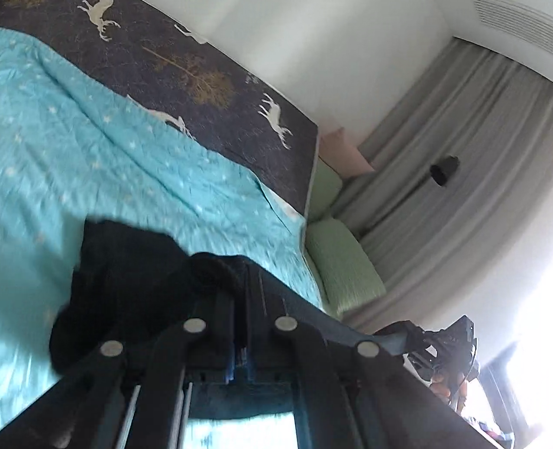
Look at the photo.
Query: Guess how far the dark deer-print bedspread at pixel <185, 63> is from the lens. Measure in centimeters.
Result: 92.5
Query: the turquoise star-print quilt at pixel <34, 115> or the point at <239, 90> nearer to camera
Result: turquoise star-print quilt at pixel <34, 115>
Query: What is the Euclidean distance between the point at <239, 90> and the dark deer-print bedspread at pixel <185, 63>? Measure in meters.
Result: 0.290
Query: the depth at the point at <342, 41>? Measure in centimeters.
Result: 124.0
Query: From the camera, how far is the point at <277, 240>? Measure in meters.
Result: 1.137
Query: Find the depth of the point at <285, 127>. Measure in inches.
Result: 52.1
